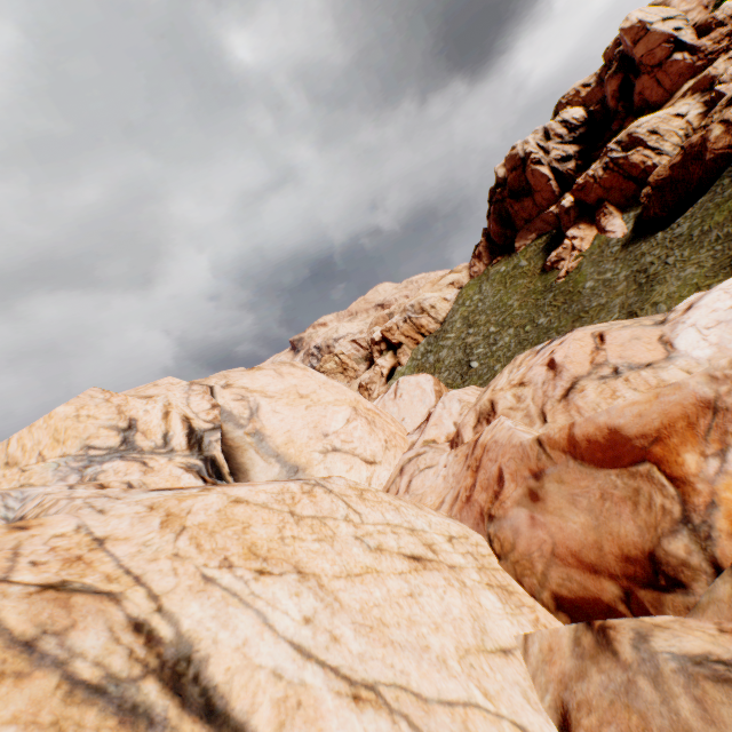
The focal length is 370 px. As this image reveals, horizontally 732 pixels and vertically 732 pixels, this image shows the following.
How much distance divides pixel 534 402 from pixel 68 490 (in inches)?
438

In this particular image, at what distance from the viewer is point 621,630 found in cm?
455

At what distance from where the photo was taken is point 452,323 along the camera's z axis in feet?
170

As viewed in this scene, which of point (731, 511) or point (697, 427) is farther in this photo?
point (697, 427)

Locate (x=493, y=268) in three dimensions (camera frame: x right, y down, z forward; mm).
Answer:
(18141, -13910, 52062)

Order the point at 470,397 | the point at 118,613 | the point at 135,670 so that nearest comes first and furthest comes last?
the point at 135,670
the point at 118,613
the point at 470,397

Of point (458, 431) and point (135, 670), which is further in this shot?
point (458, 431)

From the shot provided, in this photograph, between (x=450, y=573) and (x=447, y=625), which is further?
(x=450, y=573)

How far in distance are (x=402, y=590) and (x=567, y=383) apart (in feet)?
23.9

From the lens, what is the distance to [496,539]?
7844 mm

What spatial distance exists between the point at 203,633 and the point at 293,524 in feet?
8.69

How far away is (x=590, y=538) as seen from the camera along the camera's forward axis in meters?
6.12

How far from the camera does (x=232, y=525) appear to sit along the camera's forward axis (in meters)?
5.75

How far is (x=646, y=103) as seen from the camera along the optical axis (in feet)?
125

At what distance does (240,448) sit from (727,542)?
40.3ft

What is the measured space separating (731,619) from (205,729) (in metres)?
6.02

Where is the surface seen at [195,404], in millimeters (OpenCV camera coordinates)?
(-5913, 1325, 12656)

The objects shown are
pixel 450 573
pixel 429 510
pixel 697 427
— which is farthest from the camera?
pixel 429 510

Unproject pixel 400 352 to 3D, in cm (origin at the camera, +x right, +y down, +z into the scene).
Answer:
(539, -203, 5659)

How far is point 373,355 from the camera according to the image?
200ft

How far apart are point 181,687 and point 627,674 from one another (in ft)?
15.7

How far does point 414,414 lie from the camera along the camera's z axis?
19078mm

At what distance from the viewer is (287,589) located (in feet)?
16.0
